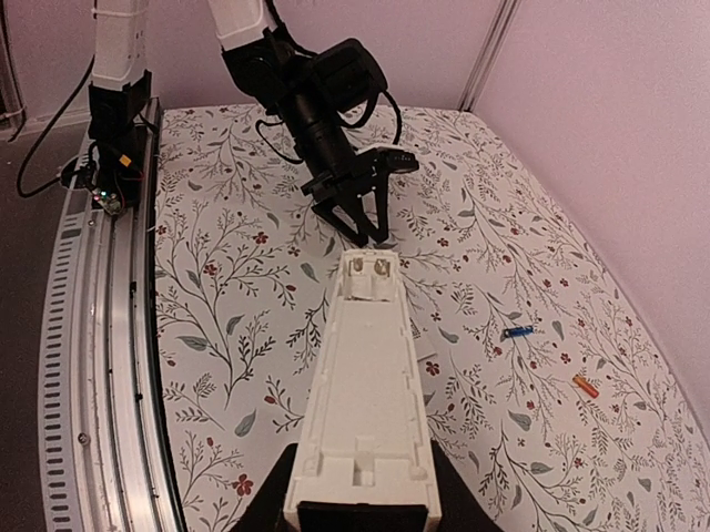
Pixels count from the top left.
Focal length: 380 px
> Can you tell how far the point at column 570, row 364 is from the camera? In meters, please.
0.436
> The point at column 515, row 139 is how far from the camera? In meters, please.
0.782
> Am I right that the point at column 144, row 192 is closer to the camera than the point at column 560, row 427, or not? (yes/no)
no
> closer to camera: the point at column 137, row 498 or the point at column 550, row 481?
point at column 137, row 498
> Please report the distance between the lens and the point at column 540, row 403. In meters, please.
0.390
